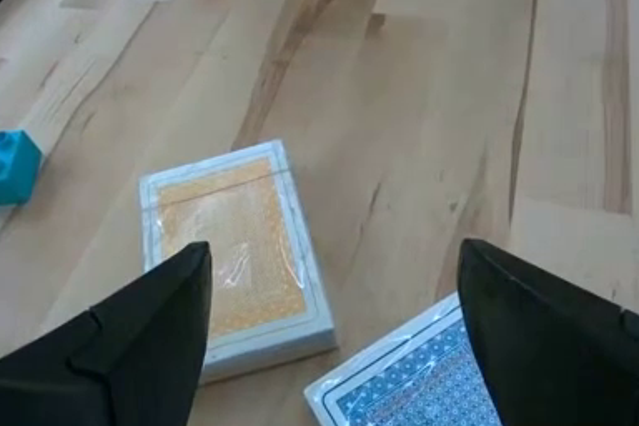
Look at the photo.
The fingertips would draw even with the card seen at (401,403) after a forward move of 1.3 inches.
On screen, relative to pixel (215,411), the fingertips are higher.
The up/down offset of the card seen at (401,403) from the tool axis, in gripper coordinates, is 2.7 inches down.
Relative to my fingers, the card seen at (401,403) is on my right.
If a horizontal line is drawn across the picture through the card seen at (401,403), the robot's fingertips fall above it.
